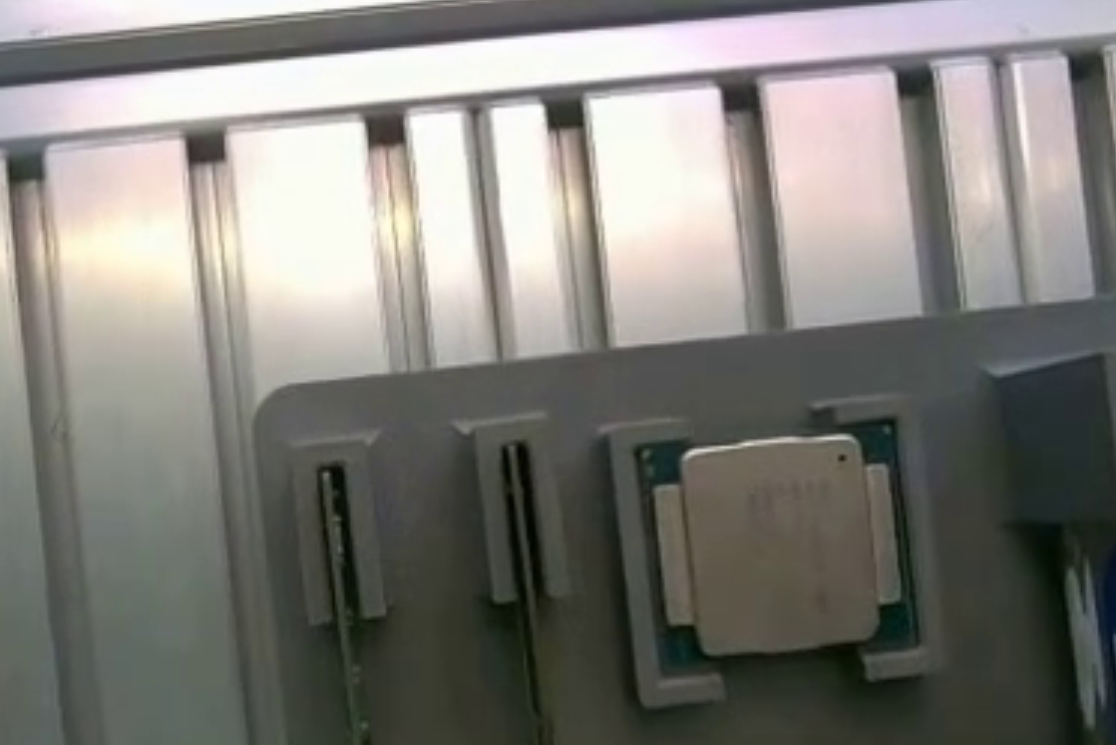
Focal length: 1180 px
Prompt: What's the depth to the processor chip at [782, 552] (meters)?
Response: 0.239 m.

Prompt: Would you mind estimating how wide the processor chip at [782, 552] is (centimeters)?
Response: 3.8 cm.

